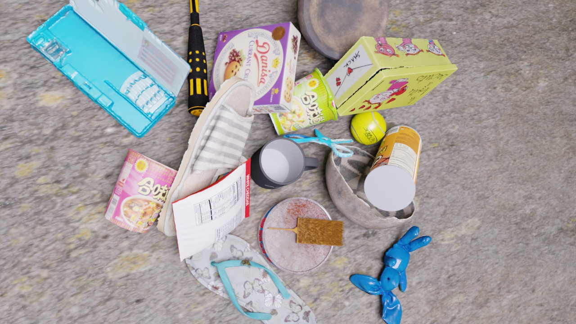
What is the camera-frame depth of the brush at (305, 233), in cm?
69.3
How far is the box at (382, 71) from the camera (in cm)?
73.6
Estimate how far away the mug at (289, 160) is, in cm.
71.0
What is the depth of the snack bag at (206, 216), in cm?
63.7
